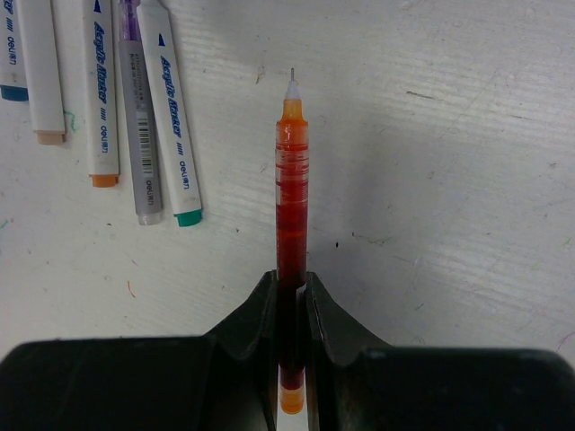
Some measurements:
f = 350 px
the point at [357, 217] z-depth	5.7 in
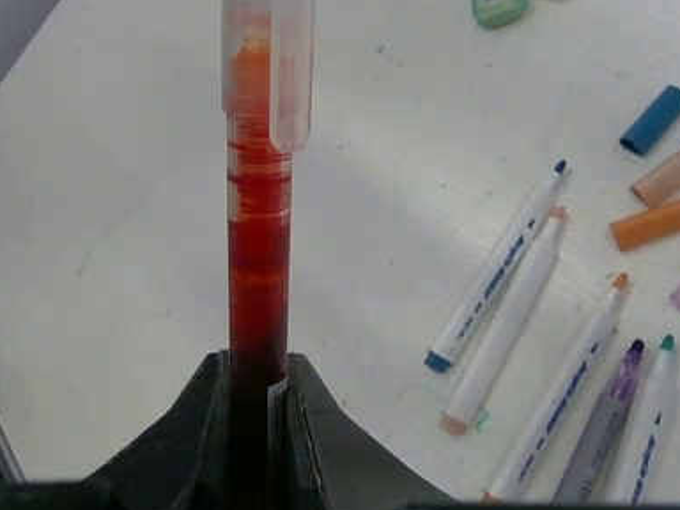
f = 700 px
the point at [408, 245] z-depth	14.1 in
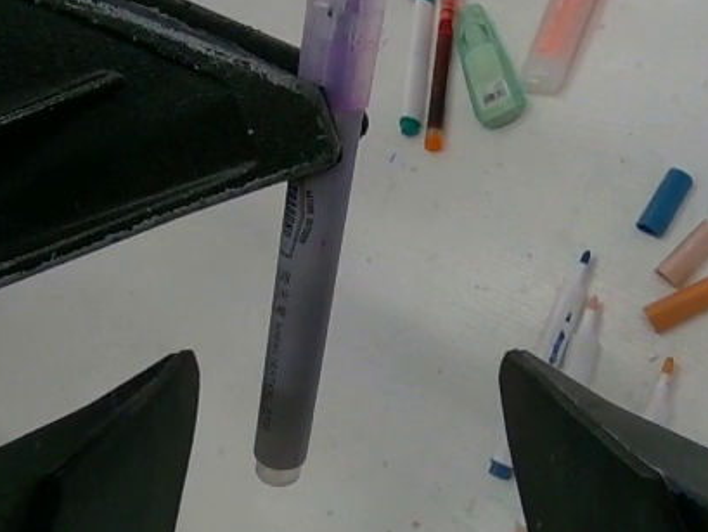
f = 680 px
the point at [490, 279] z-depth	13.7 in
